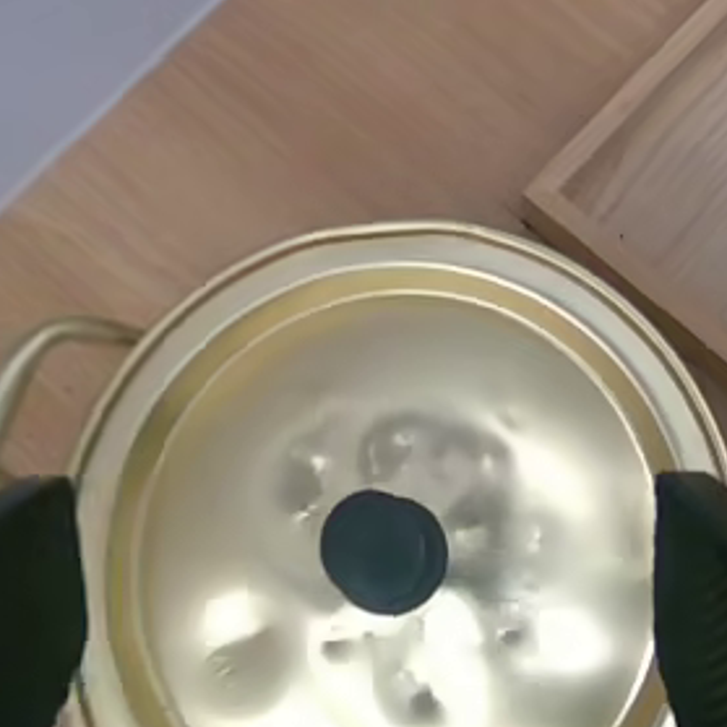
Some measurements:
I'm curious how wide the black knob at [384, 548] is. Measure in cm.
3.0 cm

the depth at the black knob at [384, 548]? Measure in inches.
8.7 in

